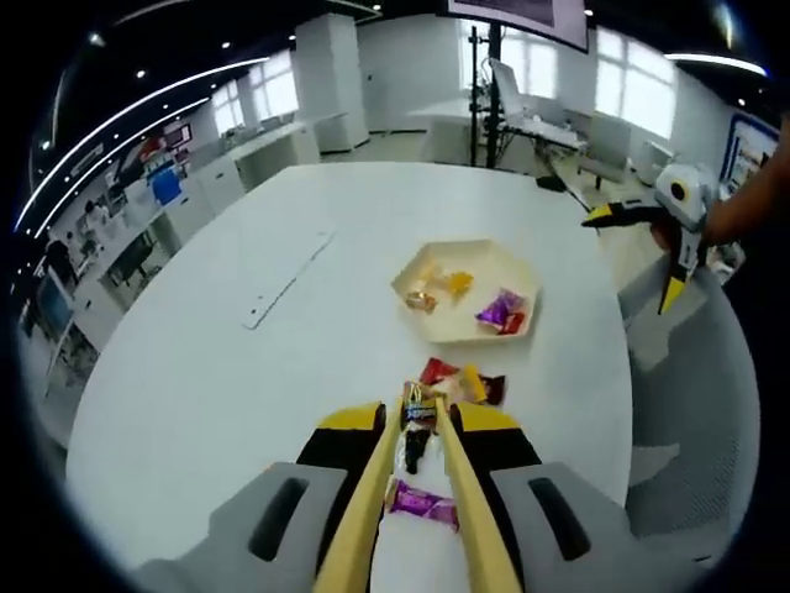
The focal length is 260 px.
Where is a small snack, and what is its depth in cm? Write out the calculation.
Position in the image: (417, 299)
Endpoints: (407, 297), (435, 305)
Span in the image = sqrt((435 - 407)**2 + (305 - 297)**2) = 29 px
Actual span ~ 4.2 cm
Distance = focal length * actual span / span in the image = 260 * 4.2 / 29 = 37.7 cm
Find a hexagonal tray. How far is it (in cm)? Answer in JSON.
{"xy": [495, 268], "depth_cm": 42.2}
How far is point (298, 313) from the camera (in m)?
0.39
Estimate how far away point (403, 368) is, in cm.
31.5
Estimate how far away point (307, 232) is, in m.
0.56
